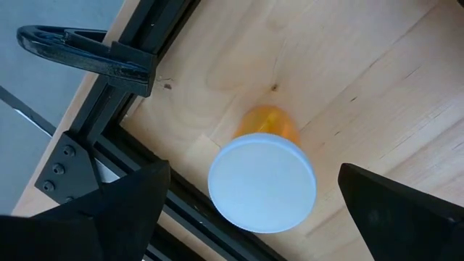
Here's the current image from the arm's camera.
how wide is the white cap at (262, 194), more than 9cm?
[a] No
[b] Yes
[a]
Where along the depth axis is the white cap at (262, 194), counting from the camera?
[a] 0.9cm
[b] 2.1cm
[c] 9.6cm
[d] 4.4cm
[c]
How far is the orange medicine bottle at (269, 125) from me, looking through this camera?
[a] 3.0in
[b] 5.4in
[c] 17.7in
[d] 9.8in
[b]
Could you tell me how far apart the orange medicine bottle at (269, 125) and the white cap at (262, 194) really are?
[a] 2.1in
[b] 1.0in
[a]
